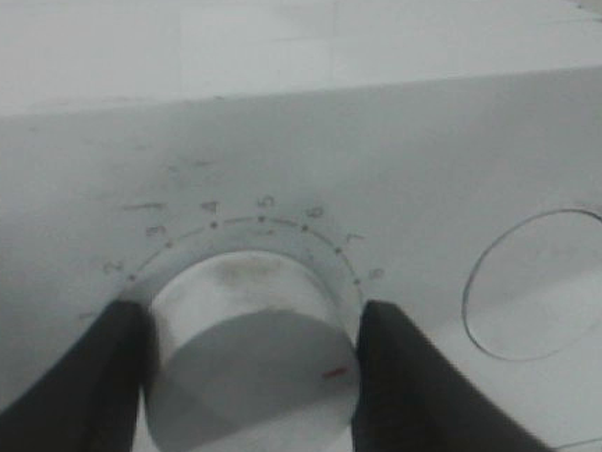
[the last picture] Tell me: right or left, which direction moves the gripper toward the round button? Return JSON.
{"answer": "right"}

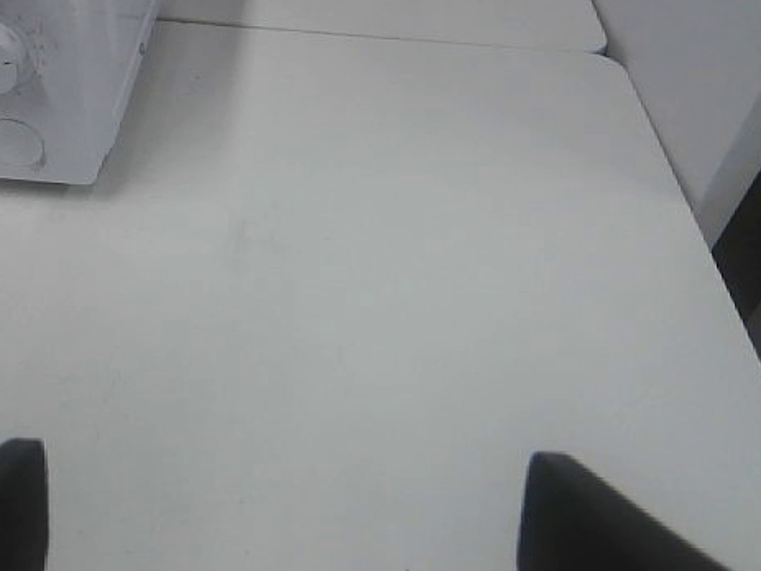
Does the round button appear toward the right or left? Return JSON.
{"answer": "left"}

